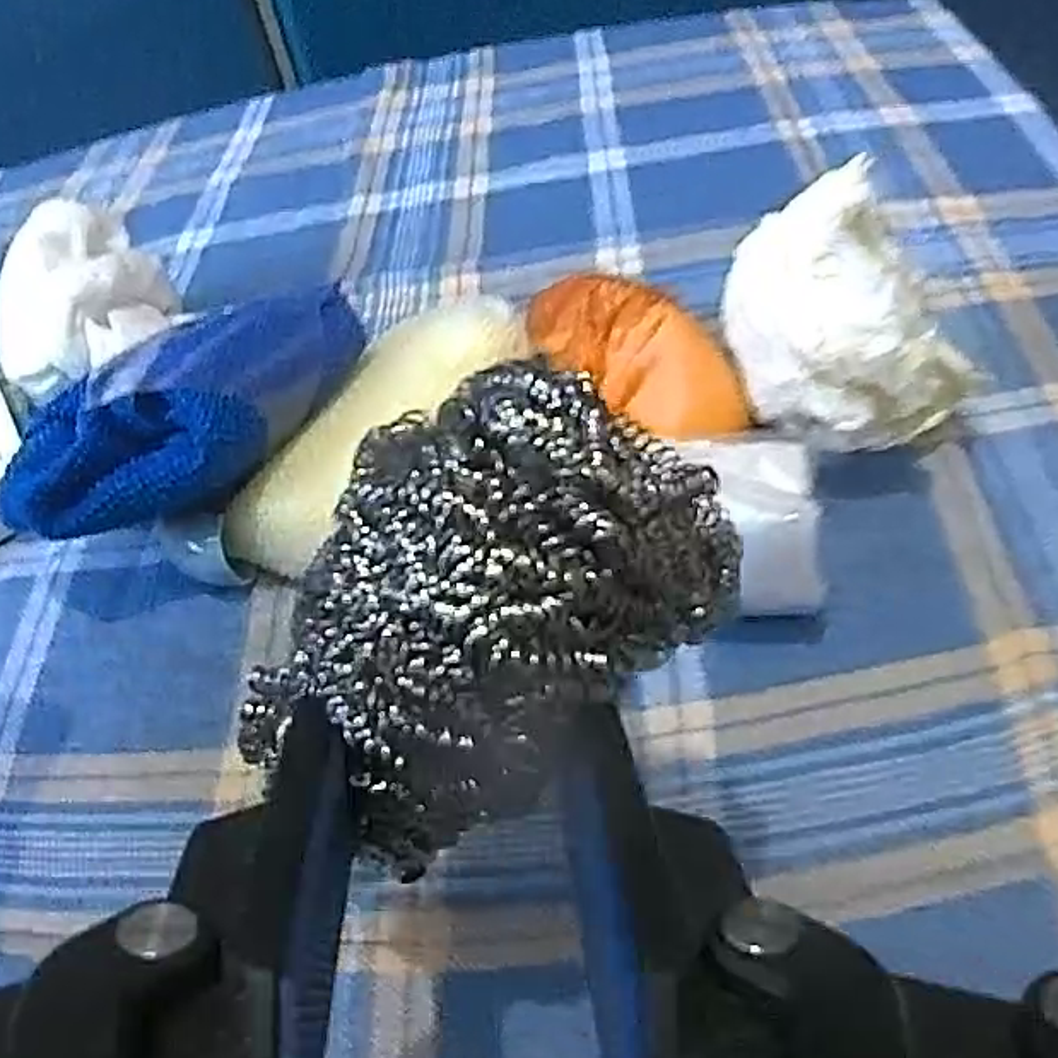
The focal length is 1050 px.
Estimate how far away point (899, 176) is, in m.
0.301
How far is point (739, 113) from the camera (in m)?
0.350
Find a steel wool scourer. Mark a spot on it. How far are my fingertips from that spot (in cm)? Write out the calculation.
Where the fingertips would meet: pixel (467, 753), depth ≈ 12.9 cm
Steel wool scourer: pixel (515, 564), depth ≈ 10.9 cm
Forward = object depth − fingertip depth = 10.9 − 12.9 = -2.0 cm
Right of the fingertips ≈ 0.5 cm
Down from the fingertips ≈ -2.6 cm
Distance = √(forward² + right² + down²) = √((-2.0)² + 0.5² + (-2.6)²) = 3.3 cm
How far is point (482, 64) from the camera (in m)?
0.433
